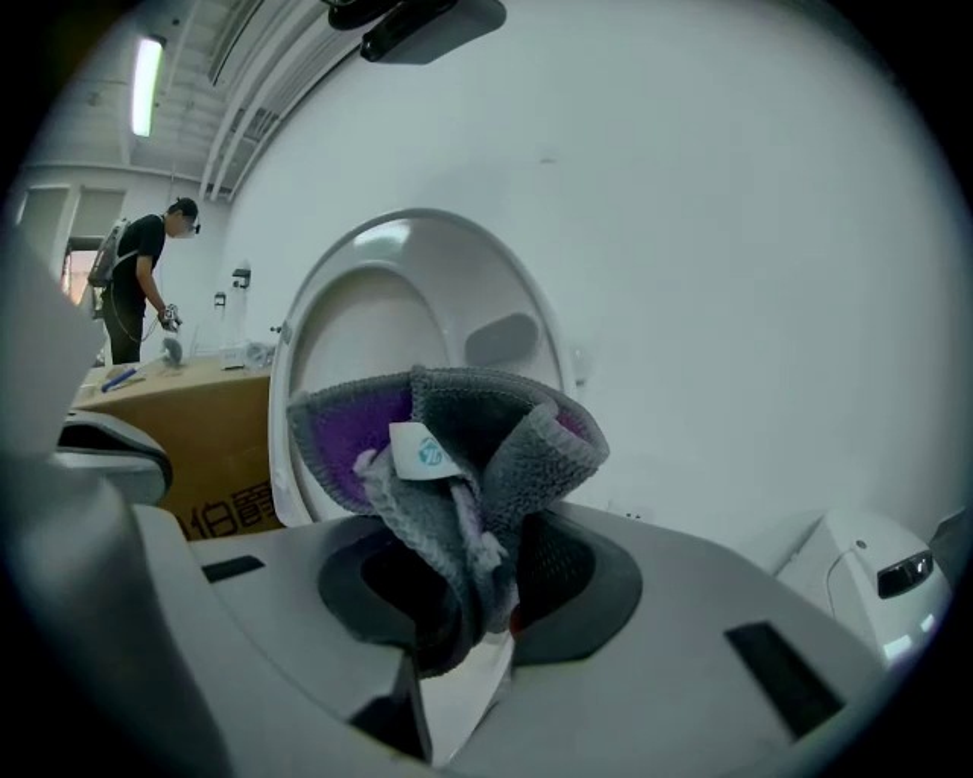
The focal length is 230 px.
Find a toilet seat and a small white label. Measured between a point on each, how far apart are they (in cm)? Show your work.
Toilet seat: at (417, 287), depth ~ 14.5 cm
Small white label: at (420, 458), depth ~ 6.6 cm
Offset in the image plane ~ 9.2 cm
Depth offset = 14.5 - 6.6 = 7.9 cm
Total distance = sqrt(offset in the image plane**2 + depth offset**2) = sqrt(9.2**2 + 7.9**2) = 12.1 cm
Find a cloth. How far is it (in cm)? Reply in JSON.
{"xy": [464, 514], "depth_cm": 6.9}
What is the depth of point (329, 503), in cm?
21.3
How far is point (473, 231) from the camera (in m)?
0.128
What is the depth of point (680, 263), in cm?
23.8
